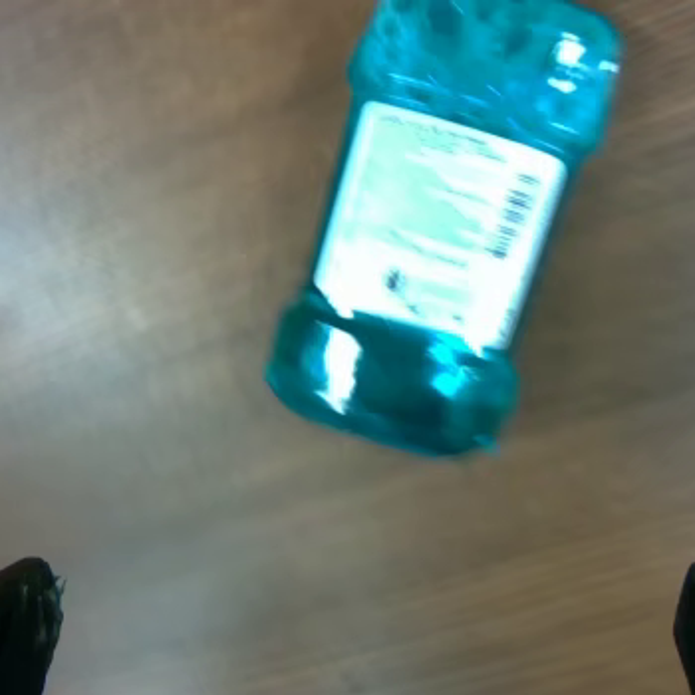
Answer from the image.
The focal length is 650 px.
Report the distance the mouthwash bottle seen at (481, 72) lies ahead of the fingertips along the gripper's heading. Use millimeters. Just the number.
112
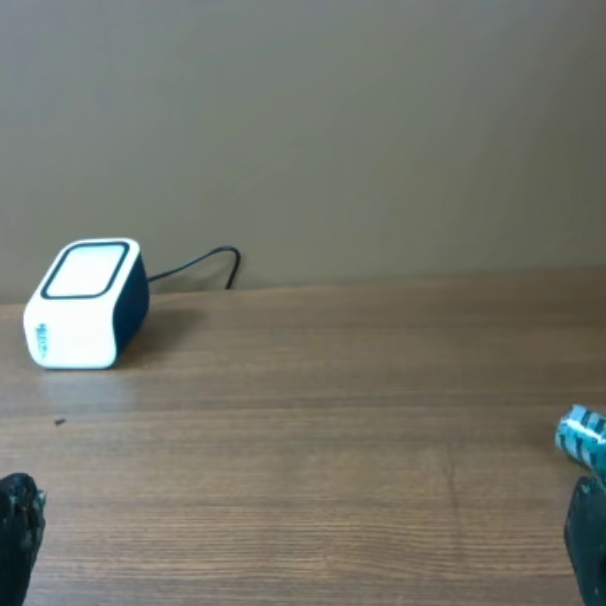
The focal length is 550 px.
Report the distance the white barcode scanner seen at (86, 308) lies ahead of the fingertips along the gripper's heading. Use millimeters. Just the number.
367
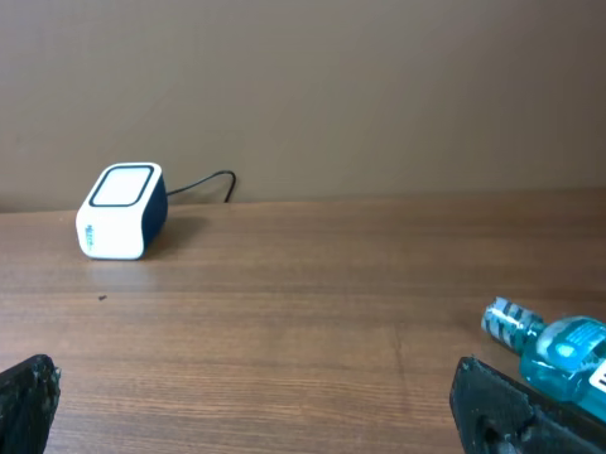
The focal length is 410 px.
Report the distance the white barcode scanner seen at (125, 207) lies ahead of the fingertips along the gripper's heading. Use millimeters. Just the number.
389
